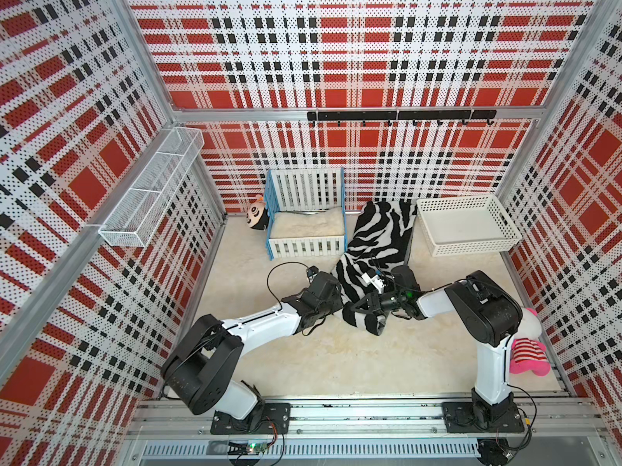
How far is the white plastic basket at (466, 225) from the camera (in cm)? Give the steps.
Opposite edges: (420, 228), (512, 222)
True span ≈ 36.4 cm
Apparent span = sqrt((512 - 420)^2 + (228 - 222)^2) = 92 px
Focal length ≈ 280 px
Depth = focal length * true span / apparent span = 280 * 36.4 / 92 = 110.8 cm
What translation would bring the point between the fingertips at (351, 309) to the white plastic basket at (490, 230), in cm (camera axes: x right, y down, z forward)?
58.2, -26.0, 27.4
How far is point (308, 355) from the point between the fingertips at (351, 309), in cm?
19.0
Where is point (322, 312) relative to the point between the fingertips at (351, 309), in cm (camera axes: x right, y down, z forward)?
-7.9, -3.5, -17.7
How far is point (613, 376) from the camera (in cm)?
71.6
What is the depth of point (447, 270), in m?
1.07
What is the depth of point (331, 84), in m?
0.86
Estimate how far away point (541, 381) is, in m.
0.81
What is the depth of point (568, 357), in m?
0.86
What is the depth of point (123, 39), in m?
0.74
